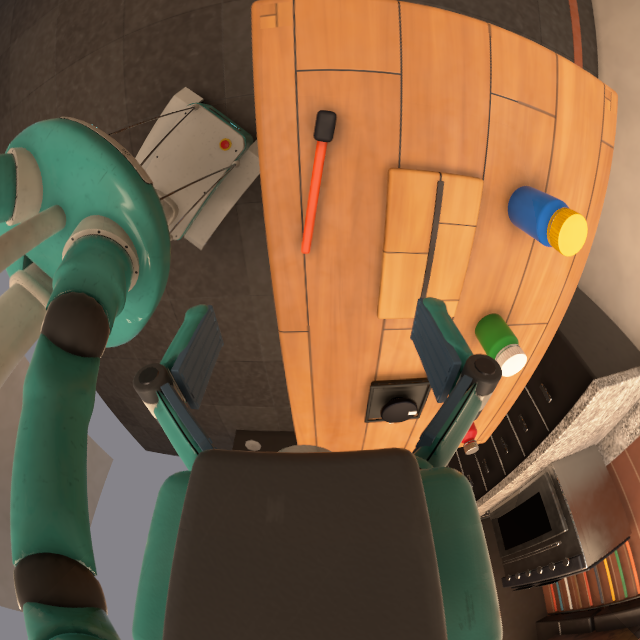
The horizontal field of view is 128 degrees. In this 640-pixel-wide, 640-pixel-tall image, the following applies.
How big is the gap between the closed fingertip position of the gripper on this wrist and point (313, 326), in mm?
312

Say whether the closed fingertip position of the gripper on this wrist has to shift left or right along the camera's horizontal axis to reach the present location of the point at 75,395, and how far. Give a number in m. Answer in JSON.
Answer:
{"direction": "left", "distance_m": 0.268}

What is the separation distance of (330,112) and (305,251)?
0.176 m

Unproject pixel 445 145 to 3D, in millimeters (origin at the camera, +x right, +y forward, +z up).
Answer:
(154, 282, 214)

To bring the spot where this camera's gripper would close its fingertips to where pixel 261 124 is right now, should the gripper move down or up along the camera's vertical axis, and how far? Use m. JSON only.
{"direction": "up", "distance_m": 0.226}

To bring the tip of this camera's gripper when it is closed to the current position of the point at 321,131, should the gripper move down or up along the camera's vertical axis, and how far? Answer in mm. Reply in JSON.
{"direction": "up", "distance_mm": 202}

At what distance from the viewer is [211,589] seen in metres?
0.019

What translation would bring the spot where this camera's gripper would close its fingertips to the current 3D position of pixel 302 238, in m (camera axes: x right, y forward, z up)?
(-0.021, 0.224, 0.106)

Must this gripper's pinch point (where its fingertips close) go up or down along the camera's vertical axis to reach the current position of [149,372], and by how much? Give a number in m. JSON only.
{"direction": "down", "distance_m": 0.019}

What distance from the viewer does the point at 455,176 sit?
0.960 ft

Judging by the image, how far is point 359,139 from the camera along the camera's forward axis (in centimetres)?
28.4

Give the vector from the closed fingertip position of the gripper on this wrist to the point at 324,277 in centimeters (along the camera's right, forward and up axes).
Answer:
(0.8, 26.0, 6.0)

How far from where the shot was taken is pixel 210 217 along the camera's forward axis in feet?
3.555

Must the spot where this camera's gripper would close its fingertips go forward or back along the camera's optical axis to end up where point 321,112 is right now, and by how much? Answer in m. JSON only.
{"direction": "forward", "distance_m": 0.111}

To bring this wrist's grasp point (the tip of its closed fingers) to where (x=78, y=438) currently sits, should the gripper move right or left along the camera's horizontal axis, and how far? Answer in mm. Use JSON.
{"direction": "left", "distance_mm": 251}

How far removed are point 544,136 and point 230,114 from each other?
3.796 ft

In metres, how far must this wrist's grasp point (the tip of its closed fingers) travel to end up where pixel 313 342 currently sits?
0.334

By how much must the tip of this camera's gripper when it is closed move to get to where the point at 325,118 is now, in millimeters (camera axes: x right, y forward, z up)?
(8, 114, 214)

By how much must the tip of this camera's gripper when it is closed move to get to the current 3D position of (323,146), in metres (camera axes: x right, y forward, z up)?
(0.006, 0.143, 0.195)
